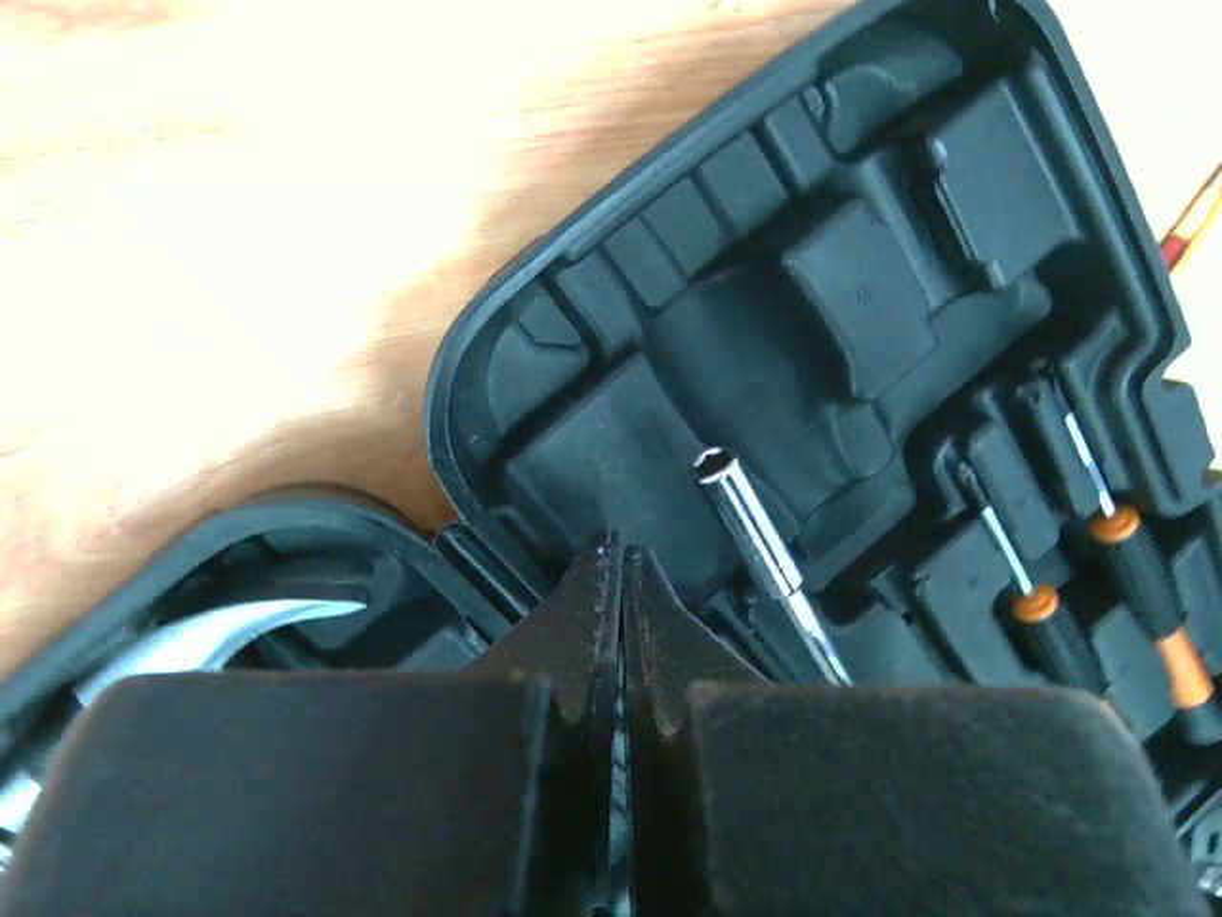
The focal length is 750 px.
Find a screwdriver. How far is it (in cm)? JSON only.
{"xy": [1131, 553], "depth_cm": 19.6}
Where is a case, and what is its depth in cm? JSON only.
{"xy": [842, 285], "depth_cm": 15.3}
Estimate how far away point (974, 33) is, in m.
0.16
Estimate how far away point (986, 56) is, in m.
0.16
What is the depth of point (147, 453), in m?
0.14
